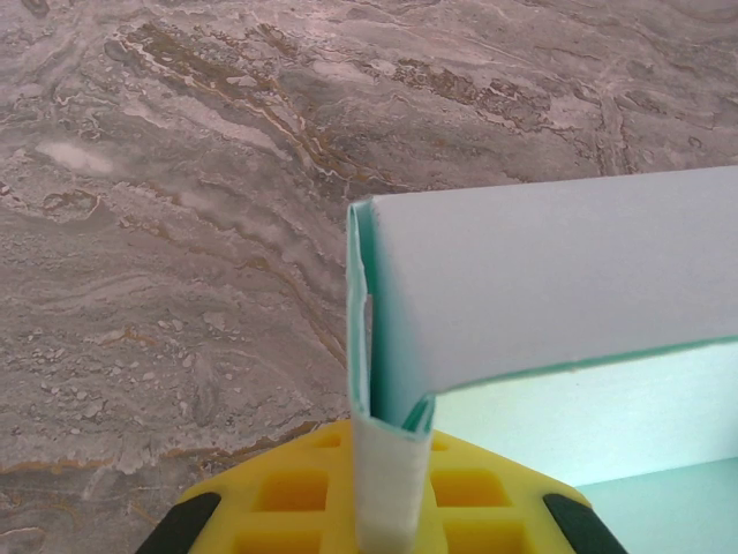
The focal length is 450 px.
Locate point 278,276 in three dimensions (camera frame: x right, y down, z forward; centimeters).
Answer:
(-4.7, -0.1, 22.0)

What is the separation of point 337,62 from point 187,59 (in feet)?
0.293

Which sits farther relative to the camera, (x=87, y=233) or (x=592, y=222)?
(x=87, y=233)

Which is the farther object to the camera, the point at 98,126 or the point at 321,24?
the point at 321,24

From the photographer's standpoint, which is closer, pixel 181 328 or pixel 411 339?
pixel 411 339

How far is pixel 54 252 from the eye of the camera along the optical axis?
0.637ft

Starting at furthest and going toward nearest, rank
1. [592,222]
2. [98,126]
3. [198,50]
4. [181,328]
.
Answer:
[198,50] > [98,126] > [181,328] > [592,222]

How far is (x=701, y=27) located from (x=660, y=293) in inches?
20.83

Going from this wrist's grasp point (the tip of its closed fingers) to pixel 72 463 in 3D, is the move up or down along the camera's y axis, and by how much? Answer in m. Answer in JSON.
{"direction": "down", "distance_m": 0.034}

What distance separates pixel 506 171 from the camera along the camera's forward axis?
29.2 centimetres

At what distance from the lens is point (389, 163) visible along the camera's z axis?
26.6cm

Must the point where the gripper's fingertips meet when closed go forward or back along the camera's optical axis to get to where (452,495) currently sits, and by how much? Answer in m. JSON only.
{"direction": "back", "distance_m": 0.021}

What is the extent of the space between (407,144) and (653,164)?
0.202 m

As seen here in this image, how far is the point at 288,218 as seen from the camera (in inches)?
9.19

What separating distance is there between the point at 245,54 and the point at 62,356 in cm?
19.2

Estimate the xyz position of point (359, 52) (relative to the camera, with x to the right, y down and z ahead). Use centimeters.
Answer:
(-1.0, -14.8, 29.5)

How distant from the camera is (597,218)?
92mm

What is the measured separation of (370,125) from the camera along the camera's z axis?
274 millimetres

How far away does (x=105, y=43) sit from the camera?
24.2cm

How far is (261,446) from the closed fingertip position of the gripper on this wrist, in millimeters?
113

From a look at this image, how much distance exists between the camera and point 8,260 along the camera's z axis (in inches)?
7.40

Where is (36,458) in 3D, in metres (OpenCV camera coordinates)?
(-0.125, 0.067, 0.165)

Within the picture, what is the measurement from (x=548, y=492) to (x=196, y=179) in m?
0.215

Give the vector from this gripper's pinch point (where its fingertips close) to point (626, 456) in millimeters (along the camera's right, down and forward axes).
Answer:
(89, 29, 68)

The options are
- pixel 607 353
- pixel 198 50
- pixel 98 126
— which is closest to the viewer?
pixel 607 353

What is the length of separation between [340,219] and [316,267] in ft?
0.103

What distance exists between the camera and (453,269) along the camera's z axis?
81mm
